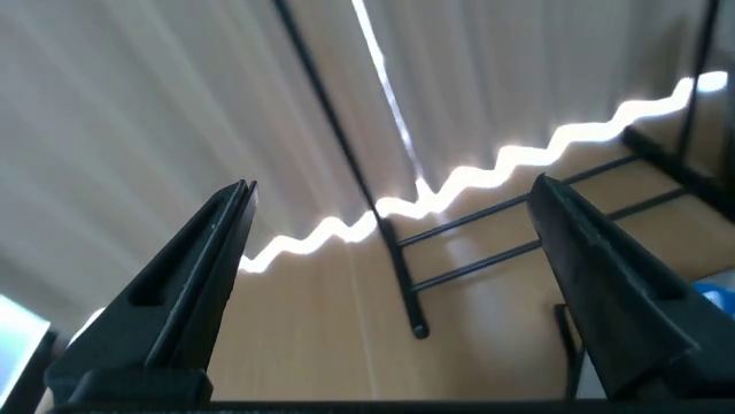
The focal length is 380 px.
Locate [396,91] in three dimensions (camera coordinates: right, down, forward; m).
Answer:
(0.082, -0.281, 0.922)

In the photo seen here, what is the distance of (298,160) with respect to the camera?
1020mm

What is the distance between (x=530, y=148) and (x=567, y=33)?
1.033ft

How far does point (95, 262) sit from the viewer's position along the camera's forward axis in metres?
1.15

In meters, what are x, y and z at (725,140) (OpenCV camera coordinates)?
(0.802, -0.141, 0.815)

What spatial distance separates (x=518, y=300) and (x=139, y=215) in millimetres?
1019

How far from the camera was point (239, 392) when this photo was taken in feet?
2.97

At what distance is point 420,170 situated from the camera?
107.8cm

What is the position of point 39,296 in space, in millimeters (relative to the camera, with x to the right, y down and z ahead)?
(-1061, 301, 1207)

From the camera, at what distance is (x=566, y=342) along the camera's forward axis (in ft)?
2.37

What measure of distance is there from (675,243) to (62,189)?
1482 millimetres

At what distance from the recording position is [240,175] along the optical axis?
1029 mm

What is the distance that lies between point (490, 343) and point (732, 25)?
821 mm

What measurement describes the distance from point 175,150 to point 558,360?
983 mm

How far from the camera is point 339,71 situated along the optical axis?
89.9 cm

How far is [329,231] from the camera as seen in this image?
115.9 centimetres

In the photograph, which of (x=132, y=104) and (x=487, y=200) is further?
(x=487, y=200)

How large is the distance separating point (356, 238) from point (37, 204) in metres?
0.87

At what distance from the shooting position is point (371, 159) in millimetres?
1059

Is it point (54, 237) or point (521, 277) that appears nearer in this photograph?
point (521, 277)

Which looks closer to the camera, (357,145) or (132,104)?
(132,104)
